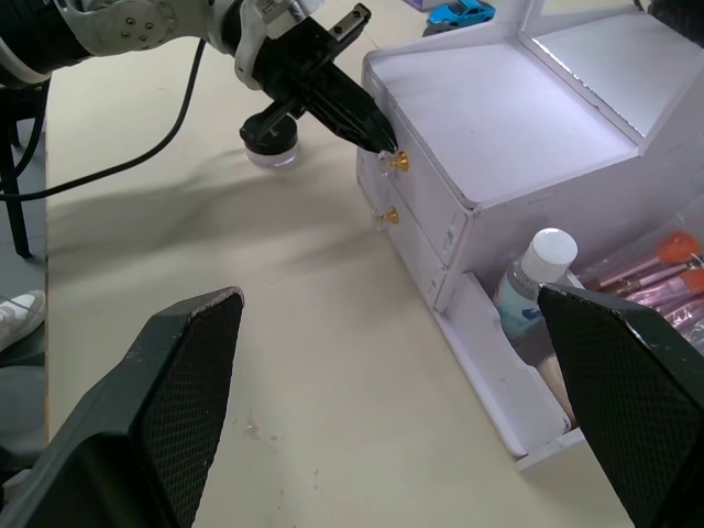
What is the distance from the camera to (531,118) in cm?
28.1

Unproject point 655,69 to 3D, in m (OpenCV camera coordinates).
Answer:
(0.217, -0.139, 0.309)

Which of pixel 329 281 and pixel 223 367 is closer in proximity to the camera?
pixel 223 367

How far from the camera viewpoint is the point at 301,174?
406 mm

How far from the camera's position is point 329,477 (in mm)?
261

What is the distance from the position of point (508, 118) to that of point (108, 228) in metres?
0.33

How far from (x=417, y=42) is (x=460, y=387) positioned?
250mm

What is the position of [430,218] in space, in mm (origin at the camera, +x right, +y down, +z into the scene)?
(49, -28, 277)

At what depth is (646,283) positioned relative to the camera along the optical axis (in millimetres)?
288

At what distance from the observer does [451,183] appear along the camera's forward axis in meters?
0.24

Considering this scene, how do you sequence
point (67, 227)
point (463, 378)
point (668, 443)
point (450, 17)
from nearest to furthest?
point (668, 443) → point (463, 378) → point (67, 227) → point (450, 17)

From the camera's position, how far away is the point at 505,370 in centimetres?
25.8

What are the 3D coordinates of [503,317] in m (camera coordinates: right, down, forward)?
(0.090, 0.033, 0.262)

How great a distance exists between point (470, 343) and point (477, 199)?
106 mm

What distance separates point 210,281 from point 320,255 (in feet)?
0.29

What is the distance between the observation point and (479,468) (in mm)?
268

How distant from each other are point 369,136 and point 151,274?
20.0 centimetres

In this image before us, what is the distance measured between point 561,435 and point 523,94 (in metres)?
0.22

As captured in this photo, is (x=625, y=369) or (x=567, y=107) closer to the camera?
(x=625, y=369)

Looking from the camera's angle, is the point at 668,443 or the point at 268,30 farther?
the point at 268,30

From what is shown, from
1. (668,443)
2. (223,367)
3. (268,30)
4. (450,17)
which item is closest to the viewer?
(668,443)

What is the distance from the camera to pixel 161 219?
14.52 inches

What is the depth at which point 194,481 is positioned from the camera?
0.235 feet
